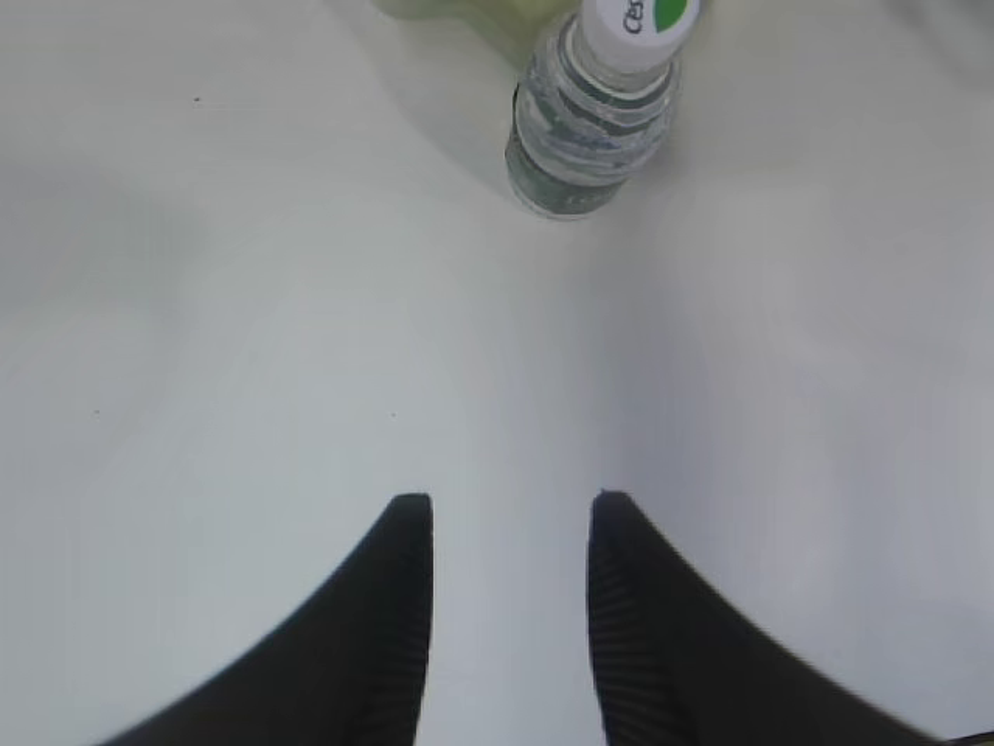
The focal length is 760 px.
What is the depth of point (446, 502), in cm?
38.5
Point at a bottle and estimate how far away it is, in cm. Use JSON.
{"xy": [598, 89], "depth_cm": 25.0}
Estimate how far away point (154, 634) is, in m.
0.377
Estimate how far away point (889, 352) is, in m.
0.398
